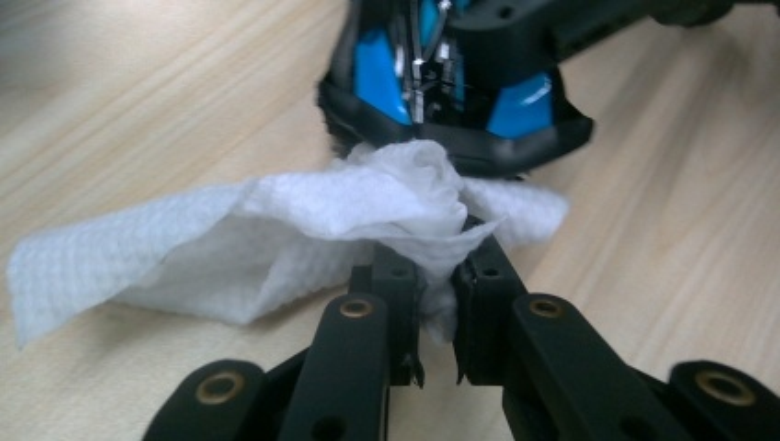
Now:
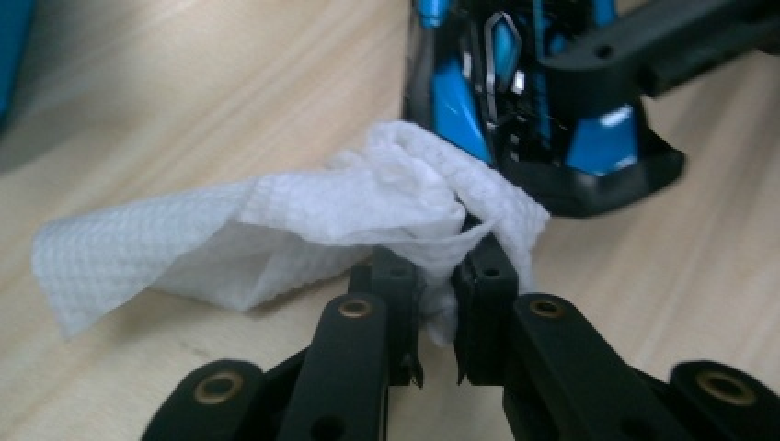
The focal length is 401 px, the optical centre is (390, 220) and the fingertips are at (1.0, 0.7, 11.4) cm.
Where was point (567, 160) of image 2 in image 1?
[487, 127]
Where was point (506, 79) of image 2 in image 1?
[430, 50]
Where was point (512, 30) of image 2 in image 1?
[437, 3]
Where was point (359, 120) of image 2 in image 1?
[295, 94]
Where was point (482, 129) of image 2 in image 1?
[404, 96]
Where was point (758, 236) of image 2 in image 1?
[678, 211]
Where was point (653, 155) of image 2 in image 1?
[566, 120]
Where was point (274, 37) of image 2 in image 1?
[212, 12]
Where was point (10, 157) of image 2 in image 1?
out of view
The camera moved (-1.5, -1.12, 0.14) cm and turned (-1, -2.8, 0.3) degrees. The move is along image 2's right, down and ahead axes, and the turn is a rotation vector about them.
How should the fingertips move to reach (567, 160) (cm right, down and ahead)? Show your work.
Same point in image 1: (487, 127)
Lens distortion: small
Corrected for the turn = (487, 127) rotated by (1, 2.8, -0.3) degrees = (508, 118)
Parallax in x = 508 - 567 = -59 px
Pixels from centre = 508 - 390 = 118 px
Depth = (focal length · move right - pixels from centre · move ahead) / parallax = (401 · (-1.5) - 118 · 0.14) / (-59) = (-601.5 - 16.52) / (-59) = -618.02 / (-59) = 10.5 cm
Right of the camera = (x - centre x) · depth / focal length = (567 - 390) · 10.5 / 401 = 4.6 cm
Down from the camera = (y - centre y) · depth / focal length = (160 - 220) · 10.5 / 401 = -1.6 cm
From the fingertips = (right, down, depth) - fingertips = (4.6, -1.6, 10.5) - (1.0, 0.7, 11.4) = (3.6, -2.3, -0.9) cm
If I closed now, would that point be between the fingertips? no
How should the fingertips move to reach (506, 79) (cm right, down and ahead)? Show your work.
Same point in image 1: (430, 50)
Lens distortion: small
Corrected for the turn = (430, 50) rotated by (1, 2.8, -0.3) degrees = (449, 40)
Parallax in x = 449 - 506 = -57 px
Pixels from centre = 449 - 390 = 59 px
Depth = (focal length · move right - pixels from centre · move ahead) / parallax = (401 · (-1.5) - 59 · 0.14) / (-57) = (-601.5 - 8.26) / (-57) = -609.76 / (-57) = 10.7 cm
Right of the camera = (x - centre x) · depth / focal length = (506 - 390) · 10.7 / 401 = 3.1 cm
Down from the camera = (y - centre y) · depth / focal length = (79 - 220) · 10.7 / 401 = -3.8 cm
From the fingertips = (right, down, depth) - fingertips = (3.1, -3.8, 10.7) - (1.0, 0.7, 11.4) = (2.1, -4.5, -0.7) cm
If I closed now, would that point be between the fingertips? no
